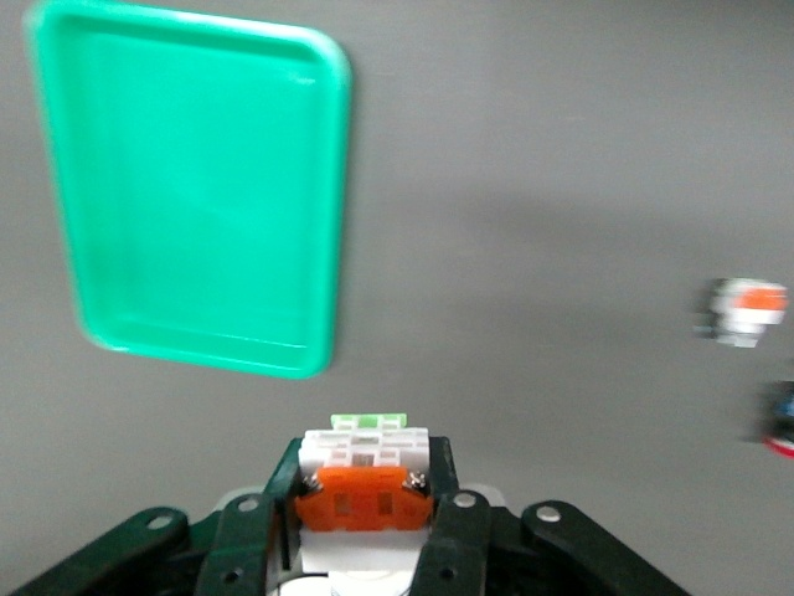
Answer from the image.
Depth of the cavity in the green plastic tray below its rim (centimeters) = 3
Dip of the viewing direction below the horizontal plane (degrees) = 66
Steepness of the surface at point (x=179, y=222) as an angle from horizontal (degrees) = 0
